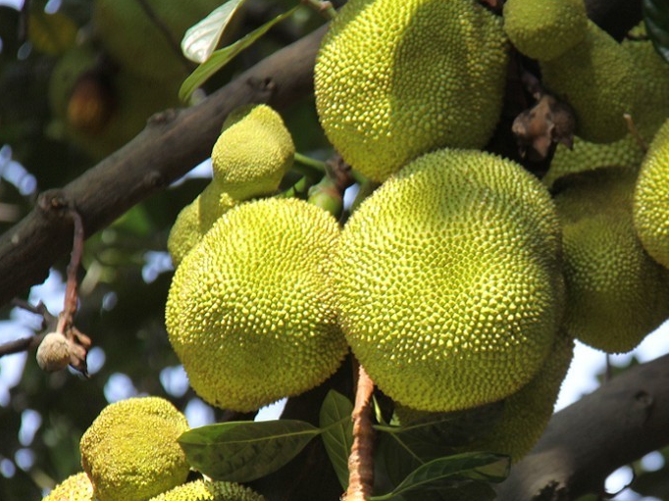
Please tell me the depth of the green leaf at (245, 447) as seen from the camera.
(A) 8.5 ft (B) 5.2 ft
(B)
